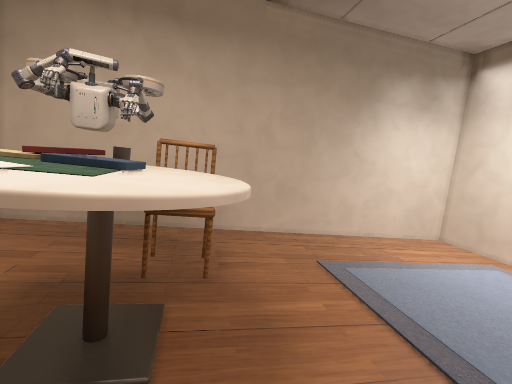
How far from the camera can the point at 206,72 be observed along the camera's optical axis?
3023 millimetres

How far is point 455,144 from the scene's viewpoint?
389.7 cm

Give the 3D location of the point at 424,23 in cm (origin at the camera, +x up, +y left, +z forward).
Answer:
(198.7, -198.7, 316.2)

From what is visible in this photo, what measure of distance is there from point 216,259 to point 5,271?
1.399 meters

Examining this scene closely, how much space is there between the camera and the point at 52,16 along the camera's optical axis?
264.3cm

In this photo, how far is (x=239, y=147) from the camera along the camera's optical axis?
3218 millimetres

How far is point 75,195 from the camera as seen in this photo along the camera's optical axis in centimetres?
56.0

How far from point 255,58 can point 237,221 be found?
1945mm

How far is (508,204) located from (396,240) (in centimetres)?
130.0

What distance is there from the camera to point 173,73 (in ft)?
9.679

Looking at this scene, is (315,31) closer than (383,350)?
No

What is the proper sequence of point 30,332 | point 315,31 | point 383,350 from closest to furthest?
point 30,332, point 383,350, point 315,31

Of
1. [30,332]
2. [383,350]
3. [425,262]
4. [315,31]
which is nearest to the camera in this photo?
[30,332]

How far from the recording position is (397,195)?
149.49 inches

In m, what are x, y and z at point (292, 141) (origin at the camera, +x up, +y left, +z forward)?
(0.631, -0.456, 3.352)

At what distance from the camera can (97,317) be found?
45.00 inches

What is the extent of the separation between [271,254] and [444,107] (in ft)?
10.802

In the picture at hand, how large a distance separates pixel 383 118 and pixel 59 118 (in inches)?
150.75

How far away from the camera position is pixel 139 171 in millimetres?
1194

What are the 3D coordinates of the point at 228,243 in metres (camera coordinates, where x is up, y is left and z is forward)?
(-0.535, 0.286, 2.787)

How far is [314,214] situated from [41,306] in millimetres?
2884

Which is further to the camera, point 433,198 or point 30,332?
point 433,198

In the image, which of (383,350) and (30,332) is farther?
(383,350)
